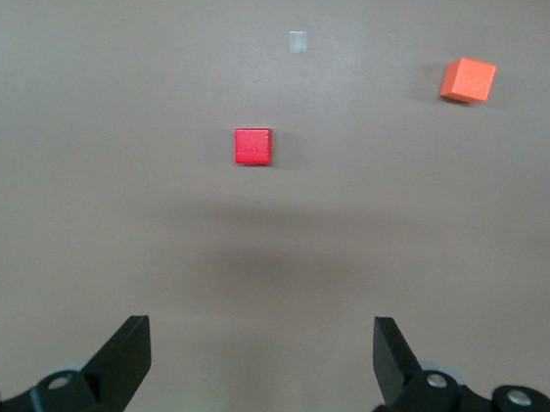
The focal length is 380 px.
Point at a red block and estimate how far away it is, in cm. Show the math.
Pixel: (252, 146)
Endpoints: (233, 146), (271, 146)
Size in the image = 271 - 233 = 38 px
Real size: about 5.4 cm
Distance = focal length * real size / size in the image = 380 * 5.4 / 38 = 54.0 cm
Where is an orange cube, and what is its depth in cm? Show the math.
Pixel: (469, 78)
Endpoints: (445, 75), (491, 86)
Size in the image = sqrt((491 - 445)^2 + (86 - 75)^2) = 47 px
Real size: about 6.4 cm
Distance = focal length * real size / size in the image = 380 * 6.4 / 47 = 51.7 cm
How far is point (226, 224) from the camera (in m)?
0.60
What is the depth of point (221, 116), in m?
0.58
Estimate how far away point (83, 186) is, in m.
0.60
